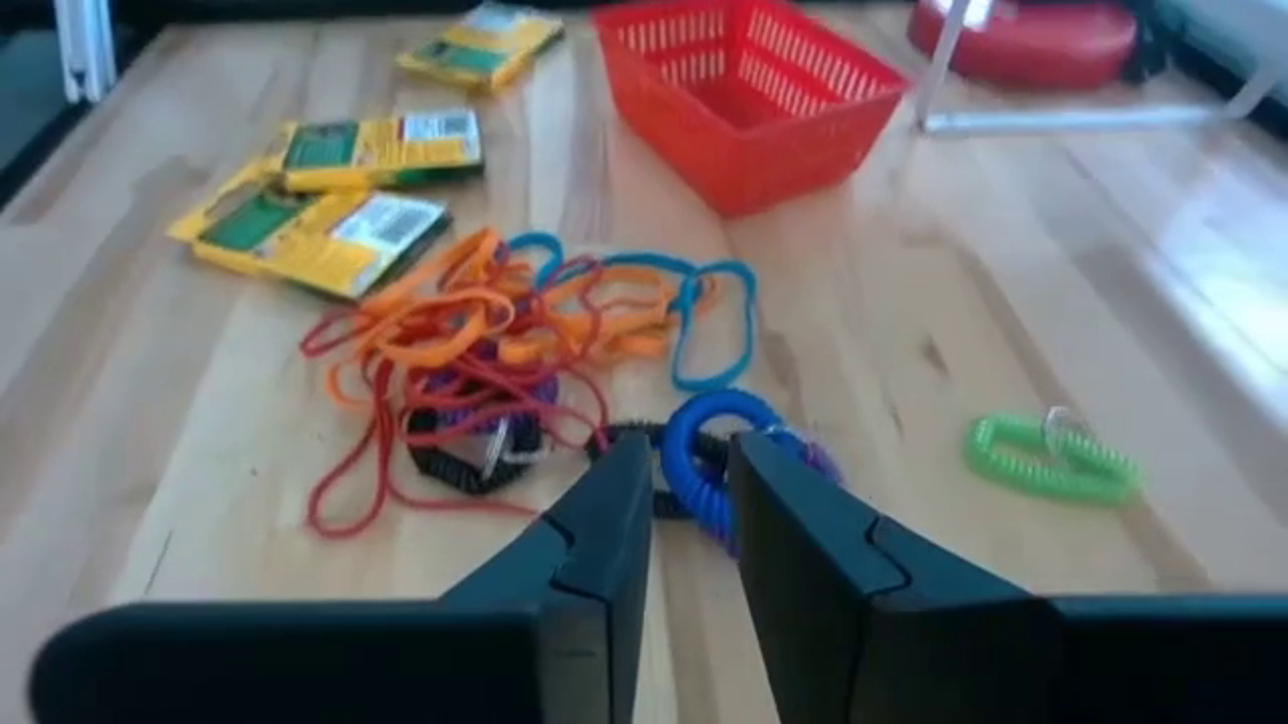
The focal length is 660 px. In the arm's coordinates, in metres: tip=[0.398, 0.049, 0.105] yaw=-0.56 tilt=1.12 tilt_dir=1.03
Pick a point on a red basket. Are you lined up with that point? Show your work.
Red basket: at (753, 97)
Where the gripper would land, going straight down: (693, 689)
Offset right in the picture ≈ 0.056 m
Offset up in the picture ≈ 0.346 m
Picture right, in the arm's axes = (cos(yaw), sin(yaw)) = (cos(-0.56), sin(-0.56)) = (0.847, -0.531)
Picture up, in the arm's axes = (-sin(yaw), cos(yaw)) = (0.531, 0.847)
Move = offset right × picture right + offset up × picture up = 0.056 × (0.847, -0.531) + 0.346 × (0.531, 0.847) = (0.231, 0.263) m
Target = tip + move = (0.398, 0.049) + (0.231, 0.263) = (0.629, 0.312) m
Distance to move = √(0.231² + 0.263²) = 0.350 m
Lined up (within 0.02 m)? 0.350 ≥ 0.02, so no
